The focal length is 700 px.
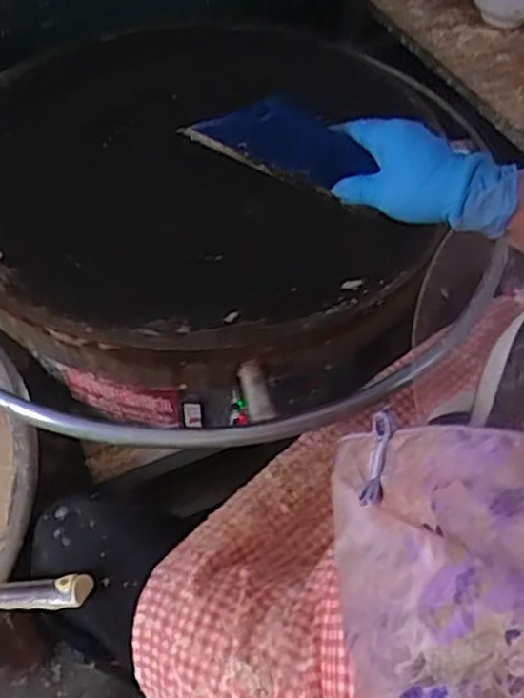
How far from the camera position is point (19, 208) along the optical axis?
0.734 metres

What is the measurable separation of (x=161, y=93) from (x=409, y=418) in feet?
1.544

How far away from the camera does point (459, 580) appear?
265 millimetres

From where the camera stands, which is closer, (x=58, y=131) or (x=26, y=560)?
(x=26, y=560)

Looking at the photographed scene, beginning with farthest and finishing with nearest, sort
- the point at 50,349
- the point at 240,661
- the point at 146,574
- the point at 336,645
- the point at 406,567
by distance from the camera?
1. the point at 50,349
2. the point at 146,574
3. the point at 240,661
4. the point at 336,645
5. the point at 406,567

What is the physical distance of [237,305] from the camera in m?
0.649

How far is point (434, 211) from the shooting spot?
50.5cm

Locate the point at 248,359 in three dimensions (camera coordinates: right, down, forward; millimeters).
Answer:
(-13, 10, 642)

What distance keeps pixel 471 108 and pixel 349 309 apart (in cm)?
40.0

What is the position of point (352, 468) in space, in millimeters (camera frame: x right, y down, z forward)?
(42, 55, 320)

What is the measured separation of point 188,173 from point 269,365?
258 millimetres

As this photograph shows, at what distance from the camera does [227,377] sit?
665 millimetres

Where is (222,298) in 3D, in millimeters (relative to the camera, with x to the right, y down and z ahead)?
(-37, -47, 654)

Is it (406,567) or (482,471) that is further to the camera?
(406,567)

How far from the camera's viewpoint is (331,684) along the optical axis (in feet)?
1.495

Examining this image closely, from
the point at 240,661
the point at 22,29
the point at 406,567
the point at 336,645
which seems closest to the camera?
the point at 406,567

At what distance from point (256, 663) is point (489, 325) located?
42.0 cm

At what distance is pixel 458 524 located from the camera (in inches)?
9.68

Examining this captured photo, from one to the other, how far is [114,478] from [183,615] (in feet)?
0.911

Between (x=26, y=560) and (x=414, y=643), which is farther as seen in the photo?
(x=26, y=560)

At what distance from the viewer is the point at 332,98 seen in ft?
2.818

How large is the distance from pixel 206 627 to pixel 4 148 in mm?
556

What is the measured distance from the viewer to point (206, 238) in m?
0.728
